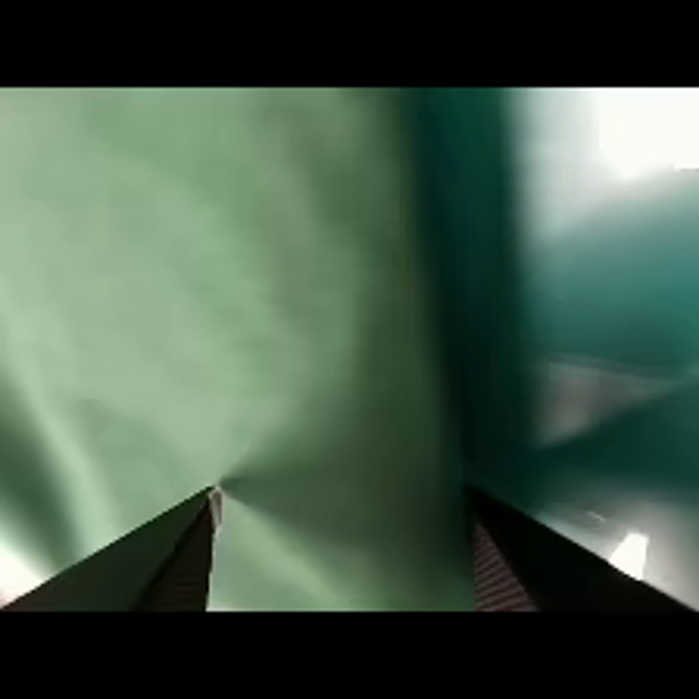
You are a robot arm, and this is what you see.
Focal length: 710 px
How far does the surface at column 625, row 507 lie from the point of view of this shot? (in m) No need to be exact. 0.14 m or so.
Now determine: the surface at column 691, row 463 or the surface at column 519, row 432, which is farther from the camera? The farther one is the surface at column 519, row 432.
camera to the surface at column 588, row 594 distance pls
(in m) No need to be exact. 0.11 m.
